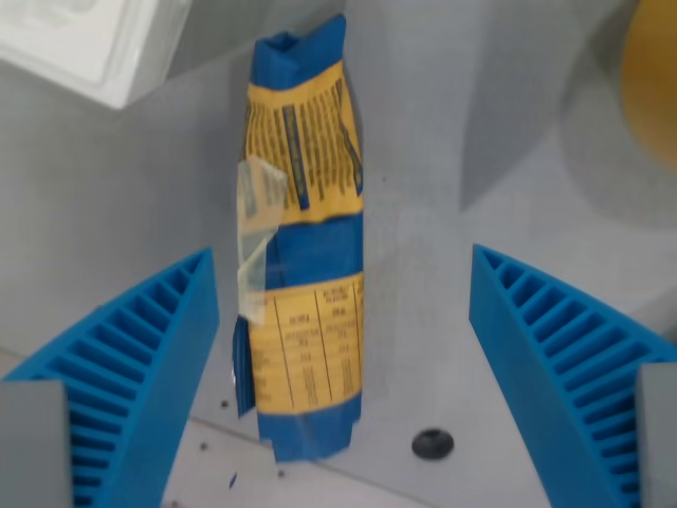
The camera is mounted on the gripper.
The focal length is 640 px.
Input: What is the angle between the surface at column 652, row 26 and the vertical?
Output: 4°
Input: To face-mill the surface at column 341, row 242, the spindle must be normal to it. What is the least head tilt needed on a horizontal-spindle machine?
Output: 67°
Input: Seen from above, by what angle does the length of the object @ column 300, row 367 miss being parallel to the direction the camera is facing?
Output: 0°
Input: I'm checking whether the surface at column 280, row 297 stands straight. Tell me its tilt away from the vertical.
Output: 86°
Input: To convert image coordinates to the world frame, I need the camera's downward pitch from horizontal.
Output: 65°
